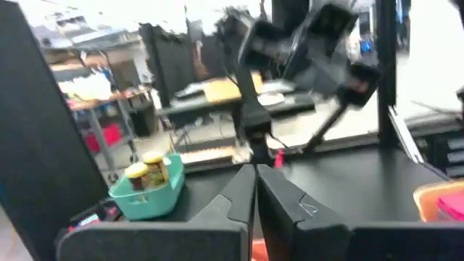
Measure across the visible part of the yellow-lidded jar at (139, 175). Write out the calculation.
Real span ≈ 4.6 cm
Opposite edges: (131, 180), (148, 171)
Apparent span = √((148 − 131)² + (180 − 171)²) = 19 px
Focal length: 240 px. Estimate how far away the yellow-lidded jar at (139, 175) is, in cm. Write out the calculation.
Distance from the camera = focal length × real span ÷ apparent span = 240 × 4.6 ÷ 19 = 58.1 cm
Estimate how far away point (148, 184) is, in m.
0.584
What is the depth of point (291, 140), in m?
0.784
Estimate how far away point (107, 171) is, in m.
3.080
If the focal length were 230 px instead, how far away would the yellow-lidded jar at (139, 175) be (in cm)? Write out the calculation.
Distance from the camera = focal length × real span ÷ apparent span = 230 × 4.6 ÷ 19 = 55.7 cm
